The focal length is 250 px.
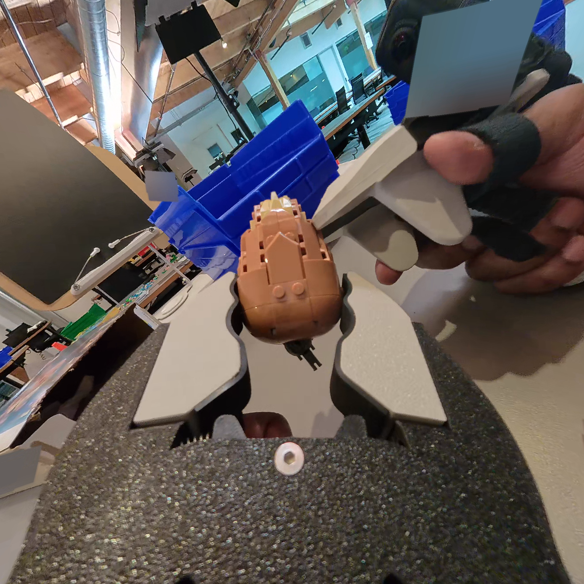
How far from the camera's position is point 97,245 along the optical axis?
53.1 cm

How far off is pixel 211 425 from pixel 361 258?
26.7 cm

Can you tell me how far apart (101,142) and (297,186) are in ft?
21.253

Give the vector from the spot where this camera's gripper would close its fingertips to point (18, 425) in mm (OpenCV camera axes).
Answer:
(-331, 172, 153)

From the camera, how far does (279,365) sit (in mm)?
241

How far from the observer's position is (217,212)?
1.783 feet

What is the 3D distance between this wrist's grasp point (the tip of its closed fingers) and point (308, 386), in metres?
0.107

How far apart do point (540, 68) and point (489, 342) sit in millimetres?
143

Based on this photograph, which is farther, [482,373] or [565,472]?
[482,373]

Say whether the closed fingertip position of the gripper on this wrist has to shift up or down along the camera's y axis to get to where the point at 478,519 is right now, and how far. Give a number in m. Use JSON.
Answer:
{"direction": "down", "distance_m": 0.048}

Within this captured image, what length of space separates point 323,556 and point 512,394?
5.61 inches

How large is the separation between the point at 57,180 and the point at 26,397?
0.429m

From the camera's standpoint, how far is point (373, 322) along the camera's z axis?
0.090 m

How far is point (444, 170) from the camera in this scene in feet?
0.354

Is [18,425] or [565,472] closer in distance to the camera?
[565,472]

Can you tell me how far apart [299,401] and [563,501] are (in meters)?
0.143

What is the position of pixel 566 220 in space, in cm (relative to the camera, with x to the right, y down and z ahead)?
(13.3, -3.5, 11.9)

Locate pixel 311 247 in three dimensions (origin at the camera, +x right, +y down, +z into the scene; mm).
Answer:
(9, -20, 112)

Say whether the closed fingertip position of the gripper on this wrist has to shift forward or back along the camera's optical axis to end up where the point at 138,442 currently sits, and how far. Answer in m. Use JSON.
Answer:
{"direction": "back", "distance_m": 0.088}

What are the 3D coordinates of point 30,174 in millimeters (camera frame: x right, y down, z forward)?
(-538, -242, 504)

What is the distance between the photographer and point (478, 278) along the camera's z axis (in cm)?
16.1

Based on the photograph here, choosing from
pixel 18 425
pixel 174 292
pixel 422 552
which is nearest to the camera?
pixel 422 552

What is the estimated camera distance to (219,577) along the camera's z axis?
37 mm

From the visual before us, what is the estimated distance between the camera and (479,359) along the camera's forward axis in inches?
5.82

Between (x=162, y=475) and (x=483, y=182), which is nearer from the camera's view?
(x=162, y=475)

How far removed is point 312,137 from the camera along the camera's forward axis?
35.2 centimetres

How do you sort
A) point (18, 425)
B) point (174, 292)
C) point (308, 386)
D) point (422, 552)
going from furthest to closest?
point (174, 292) > point (18, 425) > point (308, 386) > point (422, 552)
